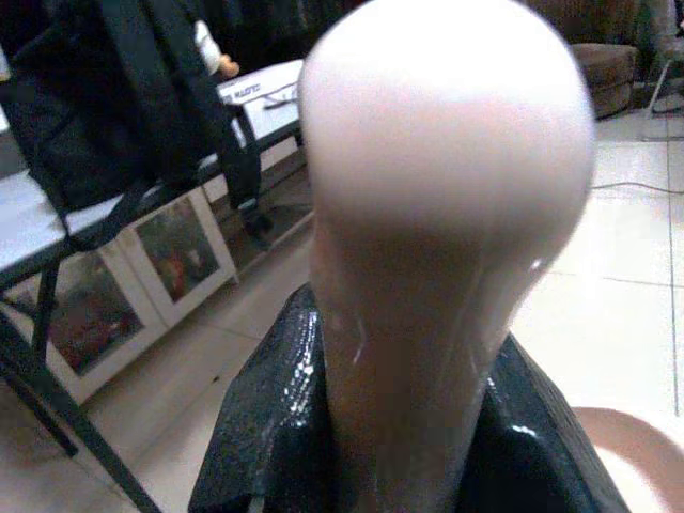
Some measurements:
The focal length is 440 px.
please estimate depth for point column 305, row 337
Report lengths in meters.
Approx. 0.065 m.
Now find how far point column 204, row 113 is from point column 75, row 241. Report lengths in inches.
Approx. 8.6 in.
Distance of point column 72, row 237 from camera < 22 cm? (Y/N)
N.
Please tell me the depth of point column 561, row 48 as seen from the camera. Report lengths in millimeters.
Approx. 60 mm.
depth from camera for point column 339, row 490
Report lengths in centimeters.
Approx. 6.5 cm.
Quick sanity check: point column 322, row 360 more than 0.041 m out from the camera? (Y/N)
Y.
